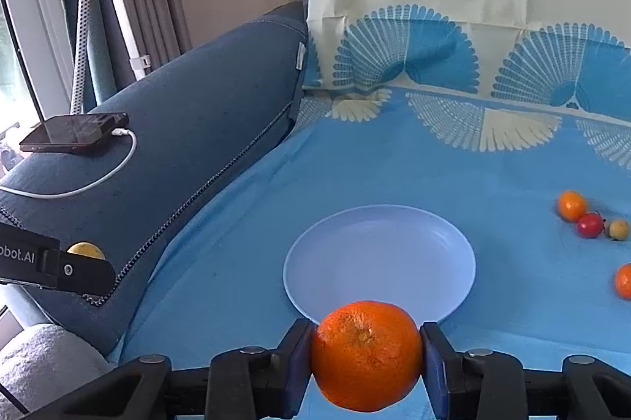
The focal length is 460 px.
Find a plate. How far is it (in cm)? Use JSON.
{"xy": [404, 256], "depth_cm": 49.5}
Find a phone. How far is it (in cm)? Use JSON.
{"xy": [67, 132], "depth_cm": 45.8}
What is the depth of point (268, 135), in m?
0.722
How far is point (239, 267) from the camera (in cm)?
50.9
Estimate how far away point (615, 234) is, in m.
0.483
